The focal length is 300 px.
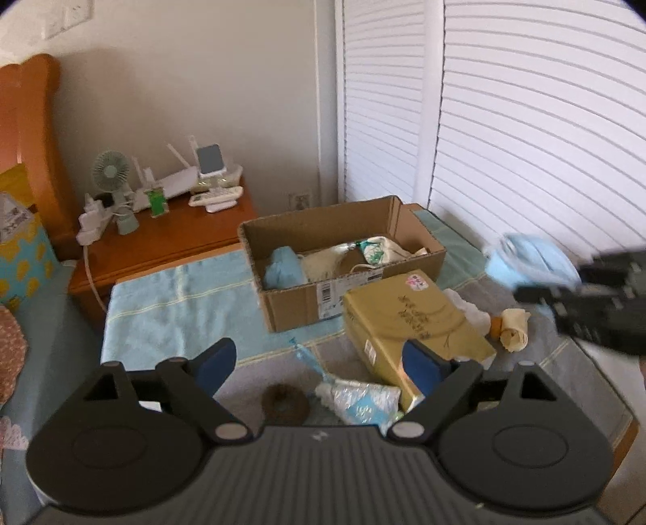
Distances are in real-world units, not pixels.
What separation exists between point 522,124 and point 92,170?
0.838 metres

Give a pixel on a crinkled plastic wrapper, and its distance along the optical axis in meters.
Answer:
[359,400], 0.230 meters

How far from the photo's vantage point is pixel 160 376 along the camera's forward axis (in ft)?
0.265

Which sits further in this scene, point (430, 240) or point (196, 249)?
point (196, 249)

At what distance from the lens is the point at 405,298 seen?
0.928ft

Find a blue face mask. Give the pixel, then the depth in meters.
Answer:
(283,271), 0.330 meters

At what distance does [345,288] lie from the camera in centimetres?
31.6

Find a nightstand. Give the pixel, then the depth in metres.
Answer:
[170,242], 0.590 metres

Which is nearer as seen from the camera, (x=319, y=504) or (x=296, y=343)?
(x=319, y=504)

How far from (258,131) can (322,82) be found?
0.255 metres

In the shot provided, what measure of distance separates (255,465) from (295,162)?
101.0 cm

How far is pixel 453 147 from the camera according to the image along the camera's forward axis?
0.440m

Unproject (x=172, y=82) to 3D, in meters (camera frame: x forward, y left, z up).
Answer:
(0.665, 0.423, 0.543)

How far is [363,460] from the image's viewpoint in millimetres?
51

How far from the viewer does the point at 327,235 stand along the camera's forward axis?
0.428m

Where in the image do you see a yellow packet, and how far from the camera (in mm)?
(412, 323), 258 mm

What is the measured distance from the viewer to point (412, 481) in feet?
0.142

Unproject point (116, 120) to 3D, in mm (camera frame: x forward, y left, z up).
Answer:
(650, 593, 444)

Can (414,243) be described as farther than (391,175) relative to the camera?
No

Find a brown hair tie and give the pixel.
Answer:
(283, 404)

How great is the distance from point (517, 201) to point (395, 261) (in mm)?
218

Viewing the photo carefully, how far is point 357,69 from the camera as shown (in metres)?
0.691

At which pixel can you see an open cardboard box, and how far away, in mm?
[340,289], 313 mm
